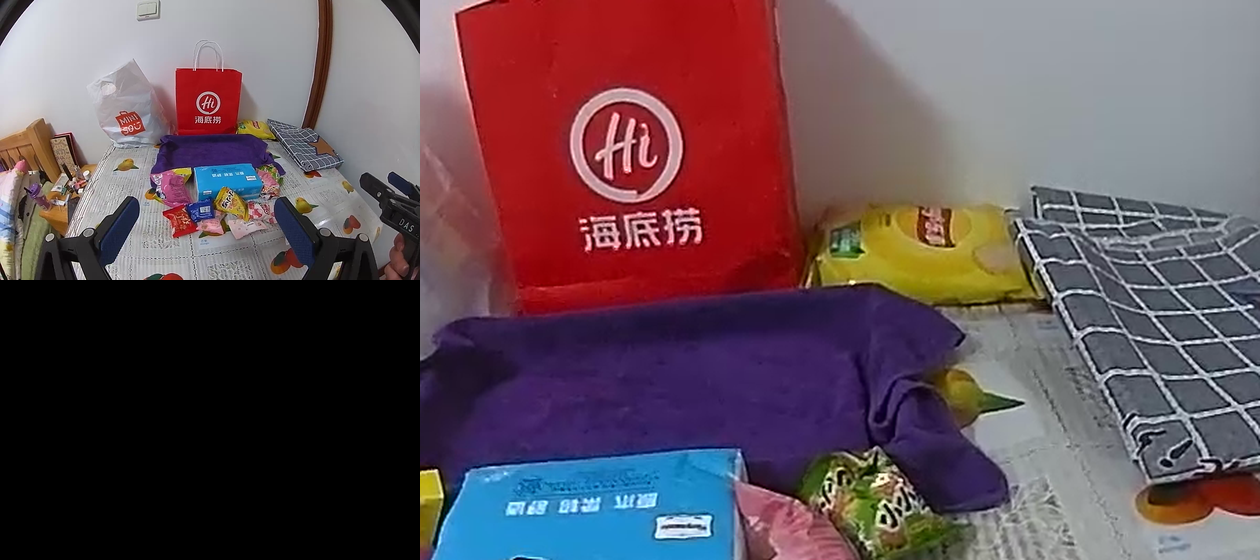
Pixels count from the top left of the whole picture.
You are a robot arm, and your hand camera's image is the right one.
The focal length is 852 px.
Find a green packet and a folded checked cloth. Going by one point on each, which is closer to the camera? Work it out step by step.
Green packet: at (885, 508), depth ≈ 40.2 cm
Folded checked cloth: at (1249, 329), depth ≈ 58.1 cm
Compare the depths: 40.2 < 58.1
Closer: green packet
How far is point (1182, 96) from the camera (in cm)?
71.8
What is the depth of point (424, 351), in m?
0.585
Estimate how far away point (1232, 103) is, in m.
0.728
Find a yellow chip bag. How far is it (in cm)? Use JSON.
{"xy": [919, 247], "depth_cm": 65.8}
